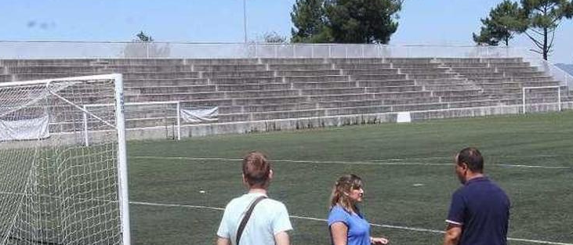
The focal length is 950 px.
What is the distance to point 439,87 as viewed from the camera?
57.1 m

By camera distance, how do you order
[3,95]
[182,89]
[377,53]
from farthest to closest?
[377,53], [182,89], [3,95]

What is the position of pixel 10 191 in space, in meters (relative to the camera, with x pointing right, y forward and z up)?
(-4.55, 15.37, -1.13)

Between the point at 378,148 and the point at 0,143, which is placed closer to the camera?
the point at 0,143

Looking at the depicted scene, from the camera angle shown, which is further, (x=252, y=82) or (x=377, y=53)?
(x=377, y=53)

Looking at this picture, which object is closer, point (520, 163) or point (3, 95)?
point (3, 95)

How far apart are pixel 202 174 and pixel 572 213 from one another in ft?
29.9

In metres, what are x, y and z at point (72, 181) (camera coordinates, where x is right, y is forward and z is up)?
(-3.87, 16.96, -1.06)

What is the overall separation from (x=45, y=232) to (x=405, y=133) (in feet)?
75.3

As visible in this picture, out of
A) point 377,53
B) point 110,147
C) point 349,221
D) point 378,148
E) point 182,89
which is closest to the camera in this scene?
point 349,221

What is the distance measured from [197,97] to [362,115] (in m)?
7.91

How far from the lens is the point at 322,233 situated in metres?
12.0

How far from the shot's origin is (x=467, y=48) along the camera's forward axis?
64412mm

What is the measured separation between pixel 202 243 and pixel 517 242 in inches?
144

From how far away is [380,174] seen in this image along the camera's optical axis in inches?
738

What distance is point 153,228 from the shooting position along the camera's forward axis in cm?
1294

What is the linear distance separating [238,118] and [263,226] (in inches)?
1506

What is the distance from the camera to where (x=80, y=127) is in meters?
17.5

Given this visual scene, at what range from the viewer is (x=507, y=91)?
196 ft

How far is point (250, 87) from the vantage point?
48717 millimetres

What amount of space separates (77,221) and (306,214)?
131 inches

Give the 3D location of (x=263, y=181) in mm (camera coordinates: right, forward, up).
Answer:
(-126, 5273, -331)

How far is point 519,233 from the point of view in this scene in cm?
1147
